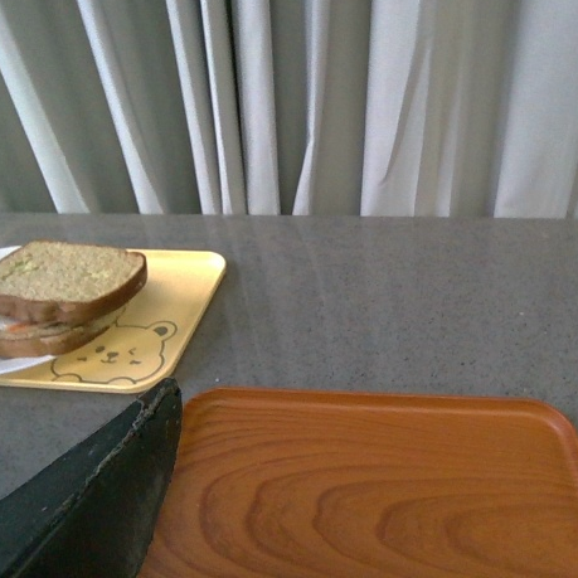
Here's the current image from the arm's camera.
gripper line-up move for the wood-grain tray at (301, 484) - Left: 41 millimetres, down: 227 millimetres.
the wood-grain tray at (301, 484) depth from viewpoint - 348 millimetres.
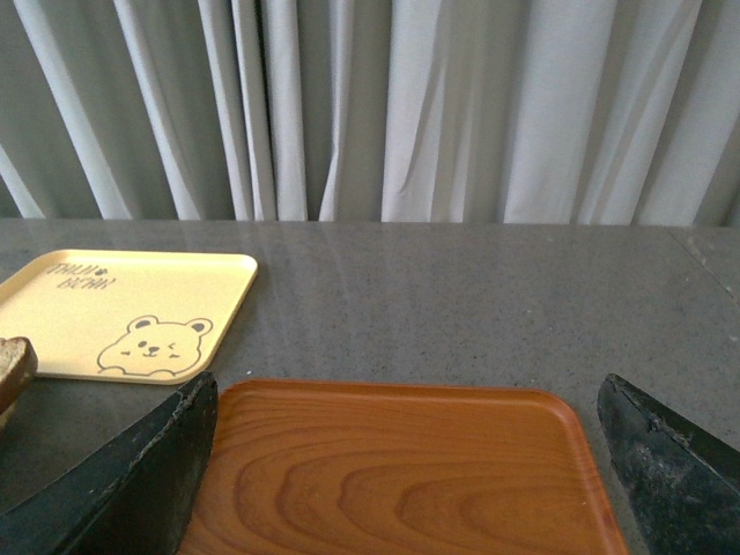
gripper line-up move for the wood-grain tray at (322, 467) - Left: 45 millimetres, down: 227 millimetres.
the wood-grain tray at (322, 467) depth from viewpoint - 349 millimetres.
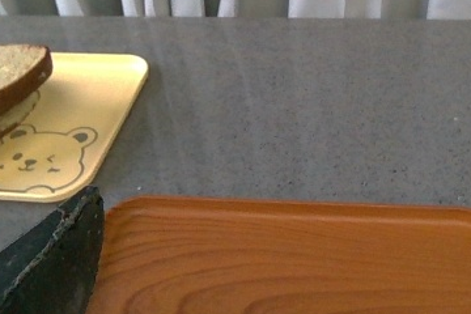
gripper line-up move for the wood-grain tray at (233, 296) - Left: 37 millimetres, down: 227 millimetres.
the wood-grain tray at (233, 296) depth from viewpoint - 348 millimetres.
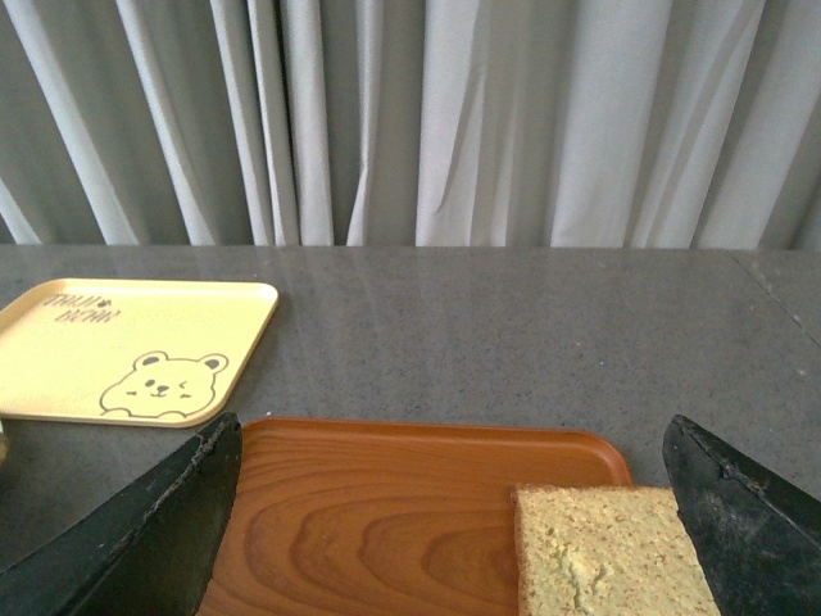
gripper line-up move for the wood-grain tray at (361, 519) - Left: 43 millimetres, down: 227 millimetres.
the wood-grain tray at (361, 519) depth from viewpoint - 350 millimetres.
